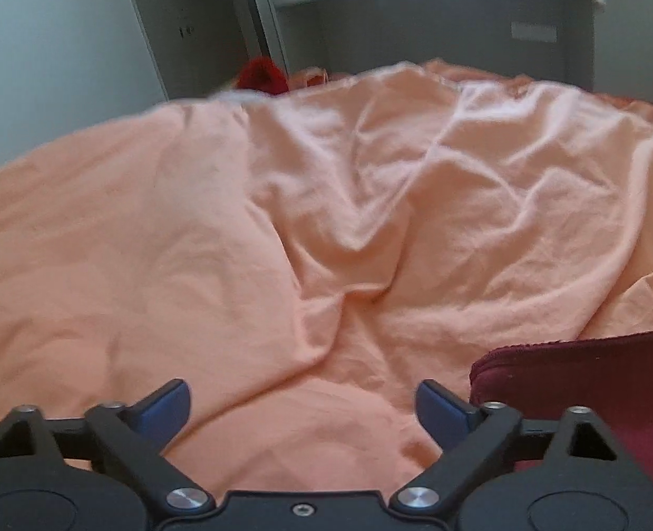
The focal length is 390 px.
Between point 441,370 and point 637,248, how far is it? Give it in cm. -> roughly 21.2 cm
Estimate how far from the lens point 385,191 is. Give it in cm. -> roughly 38.8 cm
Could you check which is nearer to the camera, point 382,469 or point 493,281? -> point 382,469
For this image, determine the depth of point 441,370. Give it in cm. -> roughly 23.8 cm
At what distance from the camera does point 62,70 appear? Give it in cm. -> roughly 111.2 cm
